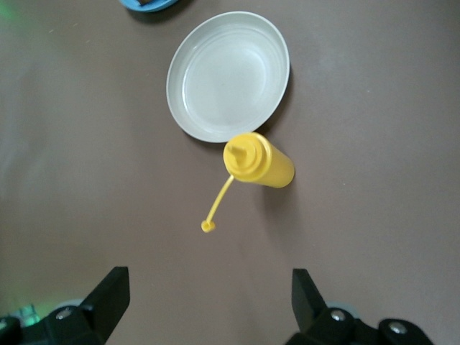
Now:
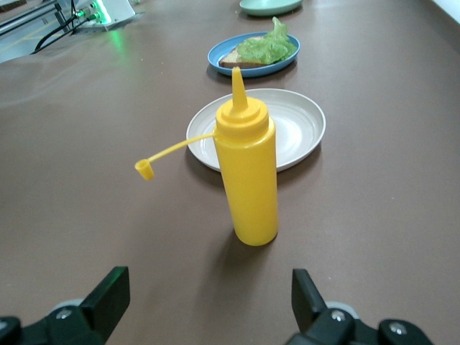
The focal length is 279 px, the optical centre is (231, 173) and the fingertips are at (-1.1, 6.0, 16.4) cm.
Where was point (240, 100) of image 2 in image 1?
[241, 152]
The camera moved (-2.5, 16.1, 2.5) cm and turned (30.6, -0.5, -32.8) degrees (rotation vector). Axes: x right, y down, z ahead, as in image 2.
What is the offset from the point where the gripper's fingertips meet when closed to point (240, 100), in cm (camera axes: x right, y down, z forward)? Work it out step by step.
Match in image 1: (241, 152)
Lens distortion: small
Corrected for the turn = (241, 152) rotated by (-30.6, 0.5, 32.8) degrees = (210, 313)
Parallax in y = 313 - 100 = 213 px
Pixels from centre = 313 - 173 = 140 px
Depth = (focal length * move down - pixels from centre * move ahead) / parallax = (279 * 16.1 - 140 * 2.5) / 213 = (4491.9 - 350) / 213 = 4141.9 / 213 = 19.4 cm
Right of the camera = (x - centre x) * depth / focal length = (240 - 231) * 19.4 / 279 = 0.6 cm
Down from the camera = (y - centre y) * depth / focal length = (100 - 173) * 19.4 / 279 = -5.1 cm
From the fingertips = (right, down, depth) - fingertips = (0.6, -5.1, 19.4) - (-1.1, 6.0, 16.4) = (1.7, -11.1, 3.0) cm
Between the fingers? no
